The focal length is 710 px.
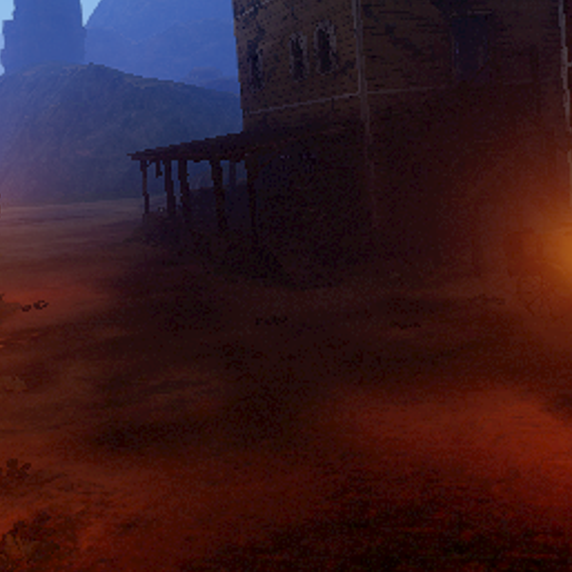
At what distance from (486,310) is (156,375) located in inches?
275

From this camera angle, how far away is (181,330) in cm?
1562

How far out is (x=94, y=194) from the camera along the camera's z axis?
59.1 meters

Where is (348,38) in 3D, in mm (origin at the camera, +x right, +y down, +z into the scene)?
(1847, -7472, 20612)

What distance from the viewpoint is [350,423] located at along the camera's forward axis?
10.2m

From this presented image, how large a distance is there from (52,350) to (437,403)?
26.7ft

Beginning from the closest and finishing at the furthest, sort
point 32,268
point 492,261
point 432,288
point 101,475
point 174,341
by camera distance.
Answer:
point 101,475 < point 174,341 < point 432,288 < point 492,261 < point 32,268

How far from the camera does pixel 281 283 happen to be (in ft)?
63.5

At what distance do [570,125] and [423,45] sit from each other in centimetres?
640

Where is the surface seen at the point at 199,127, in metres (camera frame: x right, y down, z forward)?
(-8.08, -14.77, 63.76)

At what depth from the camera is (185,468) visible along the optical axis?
924 centimetres

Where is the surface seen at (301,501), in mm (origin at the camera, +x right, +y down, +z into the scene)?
(141, 2292, 8289)

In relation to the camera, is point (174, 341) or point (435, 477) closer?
point (435, 477)

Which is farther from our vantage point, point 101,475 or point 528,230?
point 528,230

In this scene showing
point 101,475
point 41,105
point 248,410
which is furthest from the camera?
point 41,105

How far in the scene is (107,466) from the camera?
9471 millimetres

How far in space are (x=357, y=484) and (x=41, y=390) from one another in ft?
21.0

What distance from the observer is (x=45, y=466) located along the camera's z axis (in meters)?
9.61

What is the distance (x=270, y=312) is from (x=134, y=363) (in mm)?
3882

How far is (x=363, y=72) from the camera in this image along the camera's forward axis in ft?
66.7

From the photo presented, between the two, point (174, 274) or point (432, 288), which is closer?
point (432, 288)

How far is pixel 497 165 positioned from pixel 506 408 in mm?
9274

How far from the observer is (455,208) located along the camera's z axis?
22.4 m
